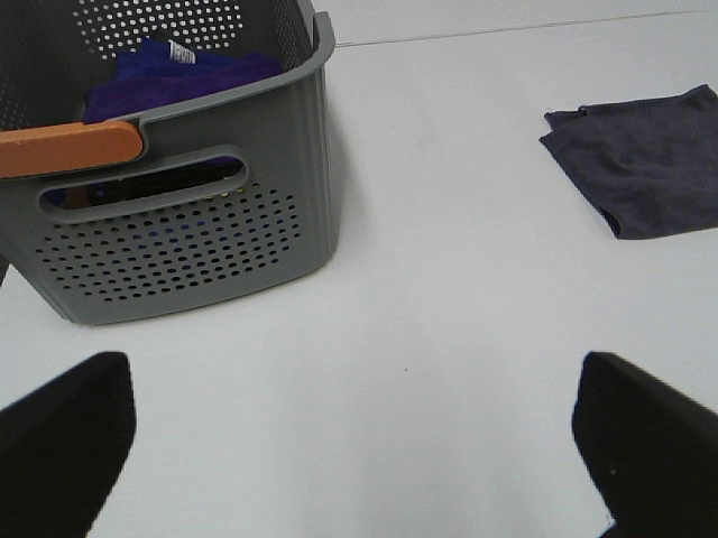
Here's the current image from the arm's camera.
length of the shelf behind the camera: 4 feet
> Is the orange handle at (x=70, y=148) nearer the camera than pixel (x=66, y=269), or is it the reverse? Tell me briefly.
Pretty sure it's the orange handle at (x=70, y=148).
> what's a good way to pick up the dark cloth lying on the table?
pinch it by a folded edge and lift slowly so it stays folded.
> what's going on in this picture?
a gripper's two dark fingers are over a white table with a grey plastic basket of dark blue and purple fabric on the left and a folded dark cloth on the right.
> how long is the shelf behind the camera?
4 feet
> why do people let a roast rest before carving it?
resting helps the juices stay in the meat instead of running out when it's cut.
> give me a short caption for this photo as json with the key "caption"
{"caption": "laundry basket and a folded dark cloth on a white table"}
